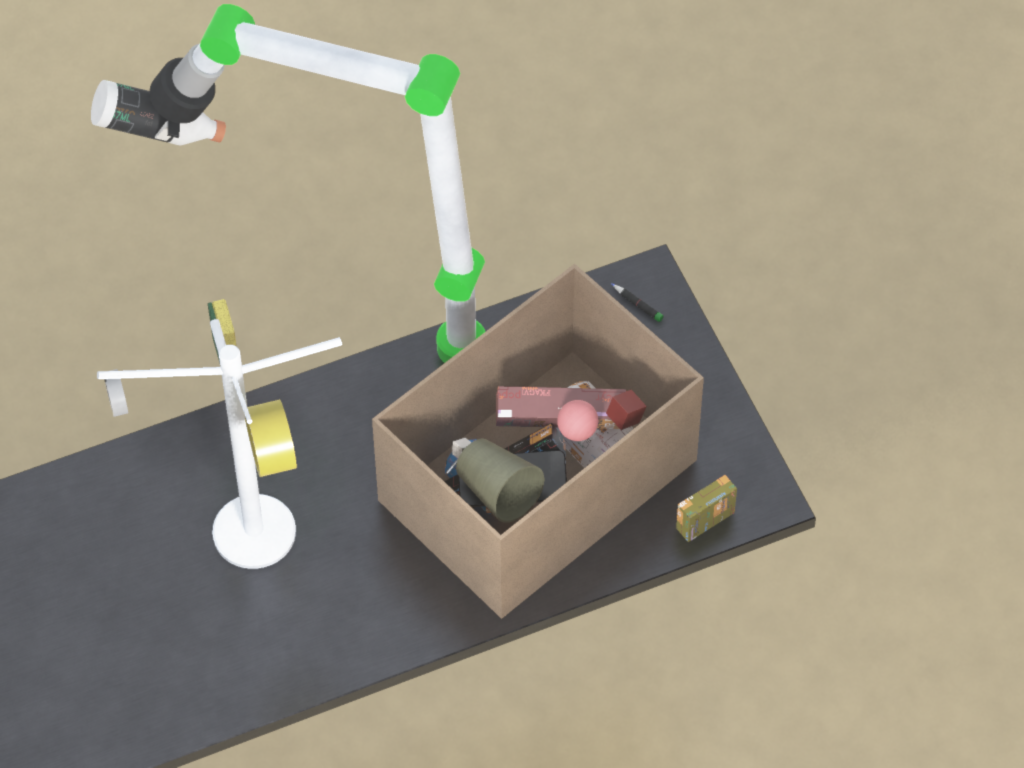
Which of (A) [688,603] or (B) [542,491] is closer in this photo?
(B) [542,491]

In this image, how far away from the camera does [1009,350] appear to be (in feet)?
18.712

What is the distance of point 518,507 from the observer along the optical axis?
4.525m

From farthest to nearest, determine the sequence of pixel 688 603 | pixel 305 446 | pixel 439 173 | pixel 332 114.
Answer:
pixel 332 114 → pixel 688 603 → pixel 305 446 → pixel 439 173

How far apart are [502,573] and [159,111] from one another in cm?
78.9

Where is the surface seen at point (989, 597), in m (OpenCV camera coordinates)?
(0.788, 0.352, 5.443)

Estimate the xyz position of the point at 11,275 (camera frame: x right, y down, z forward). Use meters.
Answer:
(-0.880, -0.191, 5.796)

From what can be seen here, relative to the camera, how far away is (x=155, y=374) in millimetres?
4256

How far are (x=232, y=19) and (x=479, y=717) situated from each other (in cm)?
142.6

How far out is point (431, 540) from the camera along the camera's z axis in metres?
4.623

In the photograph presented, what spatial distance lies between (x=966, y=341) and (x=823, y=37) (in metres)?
0.703

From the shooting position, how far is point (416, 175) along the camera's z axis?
19.385ft

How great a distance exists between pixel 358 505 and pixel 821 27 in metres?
1.804

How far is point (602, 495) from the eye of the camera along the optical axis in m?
4.562

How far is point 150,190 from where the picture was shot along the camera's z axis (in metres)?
5.893

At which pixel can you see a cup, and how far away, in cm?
(500,479), 445.8 cm

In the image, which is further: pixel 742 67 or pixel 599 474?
pixel 742 67

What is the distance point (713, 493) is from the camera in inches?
181.91
